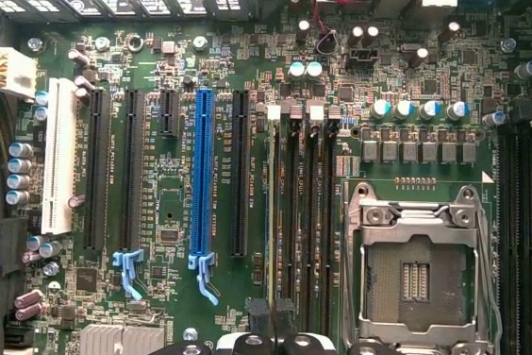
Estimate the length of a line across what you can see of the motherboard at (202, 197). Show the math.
Physical size ≈ 28.5 cm
Edges: (8, 198), (521, 197)
Size in the image = √((521 - 8)² + (198 - 197)²) = 513 px
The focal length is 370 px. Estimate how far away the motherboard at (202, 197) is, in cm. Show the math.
Distance = focal length · physical size / size in the image = 370 · 28.5 / 513 = 20.6 cm
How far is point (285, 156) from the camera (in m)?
0.208
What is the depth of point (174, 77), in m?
0.216
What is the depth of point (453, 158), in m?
0.198
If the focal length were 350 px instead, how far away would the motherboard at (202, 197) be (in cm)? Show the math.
Distance = focal length · physical size / size in the image = 350 · 28.5 / 513 = 19.4 cm
